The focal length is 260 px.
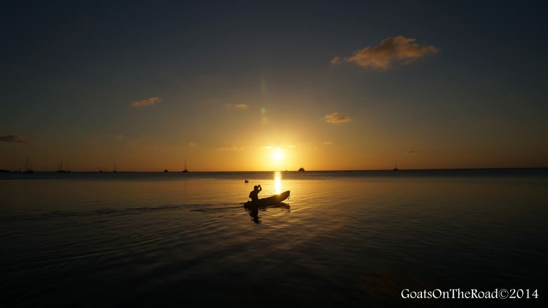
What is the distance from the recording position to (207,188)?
211 feet

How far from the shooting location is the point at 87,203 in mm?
33531

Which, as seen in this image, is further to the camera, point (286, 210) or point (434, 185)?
point (434, 185)

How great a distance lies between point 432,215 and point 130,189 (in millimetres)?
58247

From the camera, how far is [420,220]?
69.7 ft

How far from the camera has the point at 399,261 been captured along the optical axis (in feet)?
38.6

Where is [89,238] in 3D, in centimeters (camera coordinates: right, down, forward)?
(-1178, 539, 1633)

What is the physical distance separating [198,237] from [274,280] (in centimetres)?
833

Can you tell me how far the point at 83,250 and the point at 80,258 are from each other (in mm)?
1576

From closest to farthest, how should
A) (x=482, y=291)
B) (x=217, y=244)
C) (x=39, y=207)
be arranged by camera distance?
(x=482, y=291)
(x=217, y=244)
(x=39, y=207)

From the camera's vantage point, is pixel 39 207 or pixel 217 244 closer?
pixel 217 244

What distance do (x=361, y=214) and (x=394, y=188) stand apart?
34.6 m

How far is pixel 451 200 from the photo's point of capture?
34438 millimetres

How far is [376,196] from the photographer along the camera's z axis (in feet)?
135

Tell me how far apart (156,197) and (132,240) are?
28.5 meters

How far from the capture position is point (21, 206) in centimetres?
3128

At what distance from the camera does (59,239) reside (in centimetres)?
1600

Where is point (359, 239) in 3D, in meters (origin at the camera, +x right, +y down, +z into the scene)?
(5.26, 5.24, 15.60)

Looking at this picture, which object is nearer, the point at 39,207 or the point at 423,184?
the point at 39,207

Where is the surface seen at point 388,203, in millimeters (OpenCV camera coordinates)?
(14389, 6242, 31969)

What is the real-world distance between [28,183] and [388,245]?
349 ft

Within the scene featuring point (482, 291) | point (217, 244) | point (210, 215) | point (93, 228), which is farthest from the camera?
point (210, 215)

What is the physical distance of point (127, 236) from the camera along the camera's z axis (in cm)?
1684
